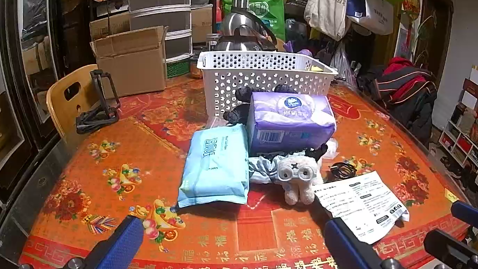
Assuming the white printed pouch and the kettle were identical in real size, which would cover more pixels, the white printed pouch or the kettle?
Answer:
the white printed pouch
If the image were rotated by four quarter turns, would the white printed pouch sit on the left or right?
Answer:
right
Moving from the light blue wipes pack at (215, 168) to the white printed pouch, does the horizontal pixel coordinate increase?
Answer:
yes
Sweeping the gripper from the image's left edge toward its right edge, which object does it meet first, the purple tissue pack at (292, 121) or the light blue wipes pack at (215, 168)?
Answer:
the light blue wipes pack
